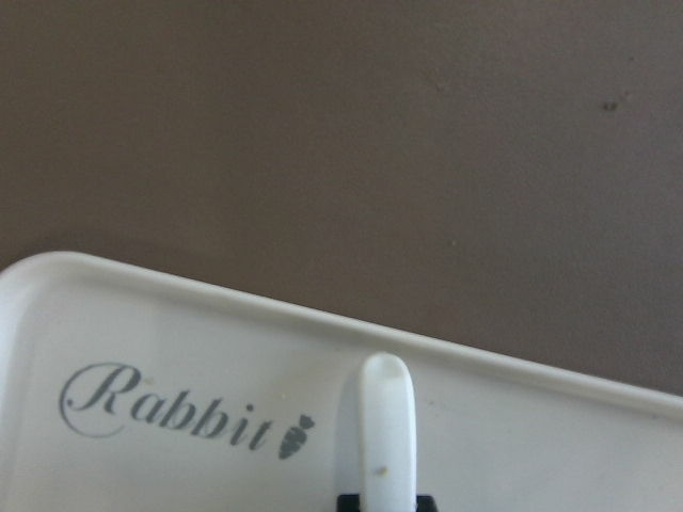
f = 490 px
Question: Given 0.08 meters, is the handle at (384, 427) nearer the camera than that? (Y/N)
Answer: N

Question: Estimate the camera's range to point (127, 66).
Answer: 167 millimeters

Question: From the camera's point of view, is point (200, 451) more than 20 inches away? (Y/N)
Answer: N

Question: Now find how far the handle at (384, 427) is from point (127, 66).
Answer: 146 millimeters

